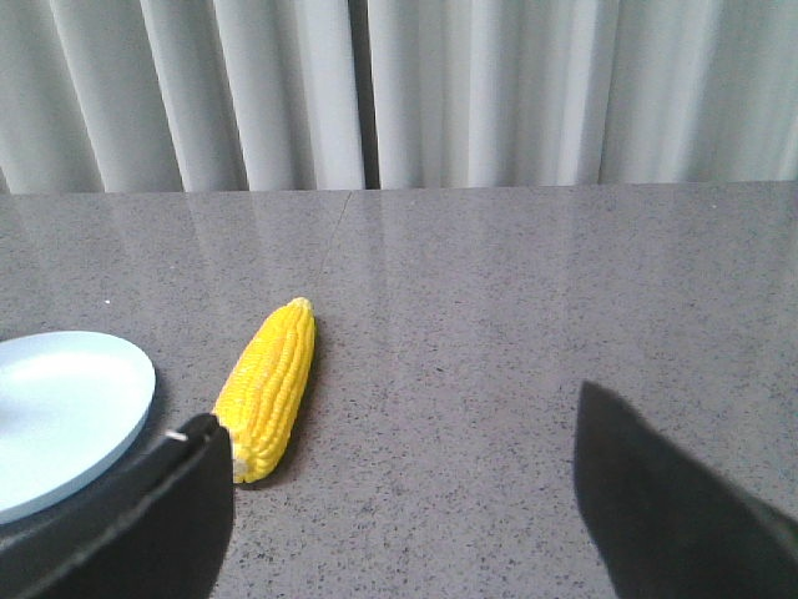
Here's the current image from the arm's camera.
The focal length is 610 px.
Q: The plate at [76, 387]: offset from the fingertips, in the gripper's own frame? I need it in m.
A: Left: 0.244 metres / down: 0.164 metres / forward: 0.309 metres
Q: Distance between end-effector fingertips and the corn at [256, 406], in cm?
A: Approx. 27.3 centimetres
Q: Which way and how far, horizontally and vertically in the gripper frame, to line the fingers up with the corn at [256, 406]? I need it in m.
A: Left: 0.089 metres / down: 0.128 metres
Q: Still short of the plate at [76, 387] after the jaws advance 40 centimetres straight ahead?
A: No
